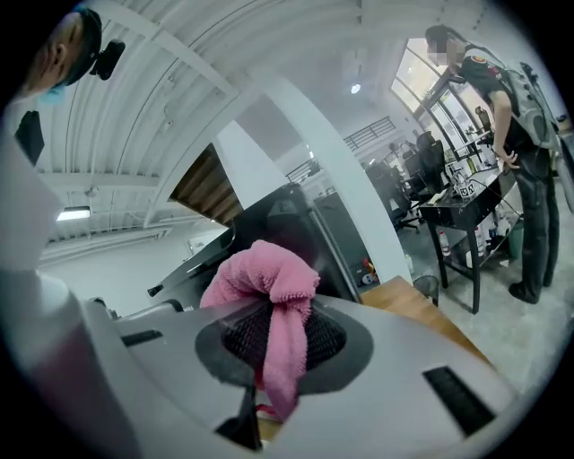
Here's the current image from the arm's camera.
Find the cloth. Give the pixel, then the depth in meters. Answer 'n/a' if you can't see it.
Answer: 260,270, 0.09 m
